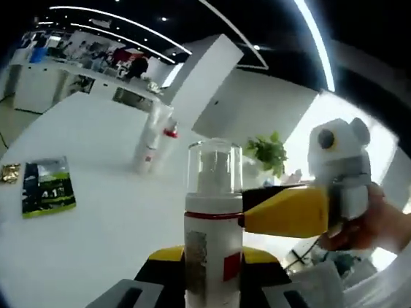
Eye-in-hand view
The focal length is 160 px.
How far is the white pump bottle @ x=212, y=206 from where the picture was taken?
69 millimeters.
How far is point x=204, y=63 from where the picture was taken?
2512 millimeters.
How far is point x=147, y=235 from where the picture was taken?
229 millimeters.
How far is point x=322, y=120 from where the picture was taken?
2042 millimeters.
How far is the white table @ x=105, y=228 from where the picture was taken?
190 millimeters.
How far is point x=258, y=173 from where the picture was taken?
1094 millimeters.
